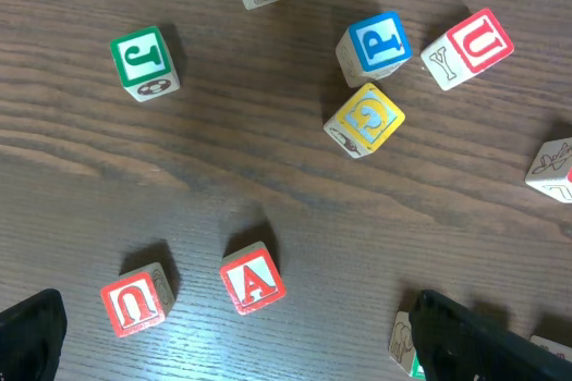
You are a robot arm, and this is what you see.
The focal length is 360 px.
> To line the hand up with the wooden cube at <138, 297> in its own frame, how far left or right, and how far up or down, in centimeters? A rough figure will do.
Left 5 centimeters, down 7 centimeters.
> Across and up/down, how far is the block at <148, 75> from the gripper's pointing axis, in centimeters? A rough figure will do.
Left 5 centimeters, up 4 centimeters.
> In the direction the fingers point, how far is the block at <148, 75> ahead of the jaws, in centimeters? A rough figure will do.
14 centimeters.
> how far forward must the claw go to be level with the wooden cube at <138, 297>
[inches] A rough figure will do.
3 inches.
